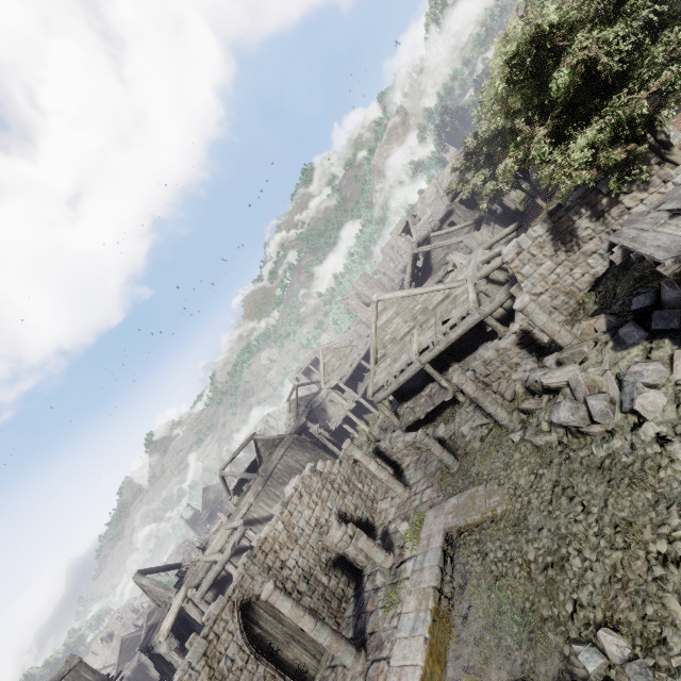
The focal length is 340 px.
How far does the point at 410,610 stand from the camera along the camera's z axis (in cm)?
1062

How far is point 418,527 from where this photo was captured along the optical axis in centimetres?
1359

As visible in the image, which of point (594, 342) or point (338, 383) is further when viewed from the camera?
point (338, 383)

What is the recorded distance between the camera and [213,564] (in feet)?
76.5

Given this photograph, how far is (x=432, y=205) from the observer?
1373 inches

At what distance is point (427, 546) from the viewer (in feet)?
40.3

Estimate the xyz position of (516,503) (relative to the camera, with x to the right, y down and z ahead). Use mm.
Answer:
(5317, 4932, 10281)

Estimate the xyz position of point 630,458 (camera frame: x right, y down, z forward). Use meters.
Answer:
(6.67, 2.70, 7.83)

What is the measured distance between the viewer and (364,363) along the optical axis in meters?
39.0

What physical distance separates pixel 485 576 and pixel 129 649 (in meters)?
75.0

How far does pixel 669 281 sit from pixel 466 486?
916 cm

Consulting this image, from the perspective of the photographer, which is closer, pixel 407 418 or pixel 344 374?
pixel 407 418

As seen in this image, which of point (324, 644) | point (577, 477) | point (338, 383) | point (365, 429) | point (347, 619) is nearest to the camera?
point (577, 477)

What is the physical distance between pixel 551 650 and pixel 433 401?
41.0 ft

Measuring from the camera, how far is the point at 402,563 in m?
13.4

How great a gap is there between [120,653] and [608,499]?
7884 centimetres

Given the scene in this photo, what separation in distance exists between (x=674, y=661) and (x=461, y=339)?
15.0 m

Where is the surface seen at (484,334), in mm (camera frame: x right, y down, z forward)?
(7939, -322, 18750)

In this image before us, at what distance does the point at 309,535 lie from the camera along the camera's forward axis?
1558 centimetres

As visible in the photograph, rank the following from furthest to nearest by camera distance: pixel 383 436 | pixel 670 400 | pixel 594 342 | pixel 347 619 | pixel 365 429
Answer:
pixel 365 429 > pixel 383 436 > pixel 347 619 > pixel 594 342 > pixel 670 400

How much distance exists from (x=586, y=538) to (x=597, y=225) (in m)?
9.40

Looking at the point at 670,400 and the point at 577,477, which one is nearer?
the point at 670,400

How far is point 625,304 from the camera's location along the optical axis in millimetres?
10039
